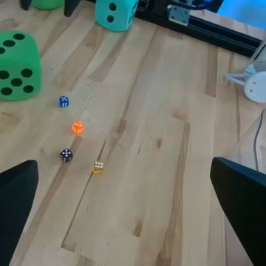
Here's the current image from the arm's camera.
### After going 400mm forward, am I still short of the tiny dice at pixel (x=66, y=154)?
nope

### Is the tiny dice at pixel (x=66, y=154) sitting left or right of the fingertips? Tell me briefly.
Left, I think.

